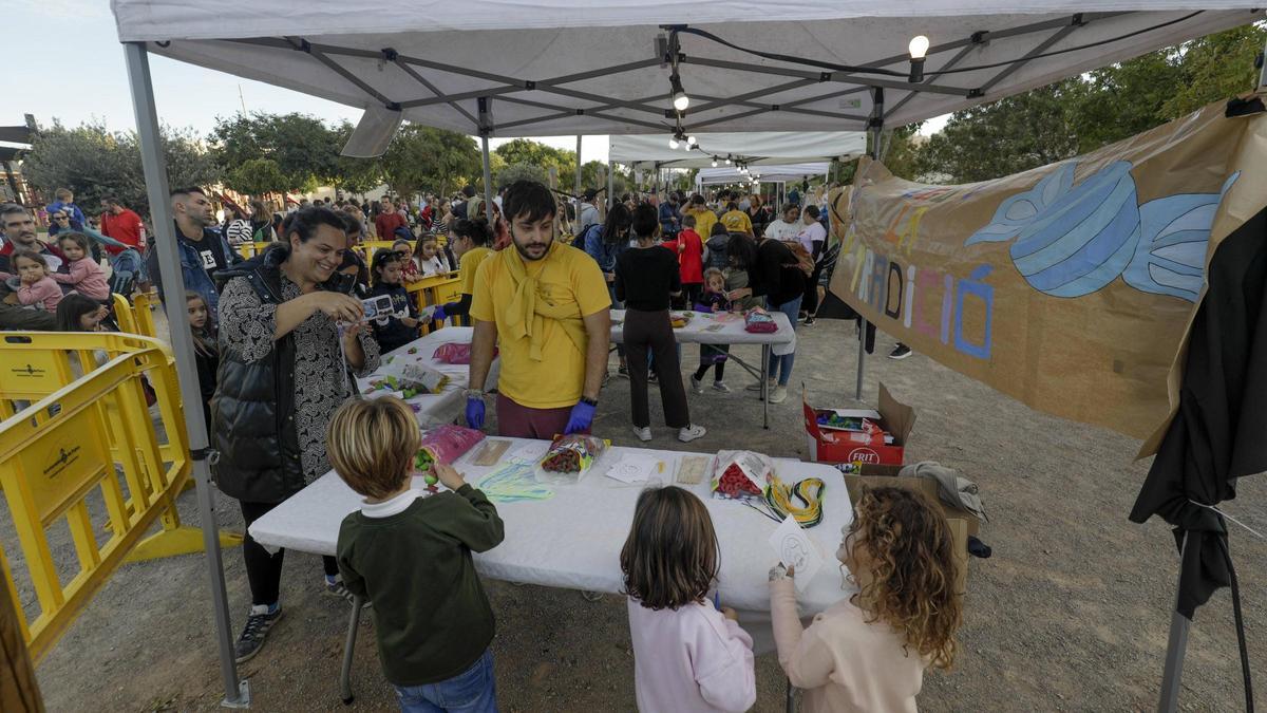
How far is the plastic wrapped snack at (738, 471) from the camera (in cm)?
230.1
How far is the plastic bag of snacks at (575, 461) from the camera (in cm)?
245.3
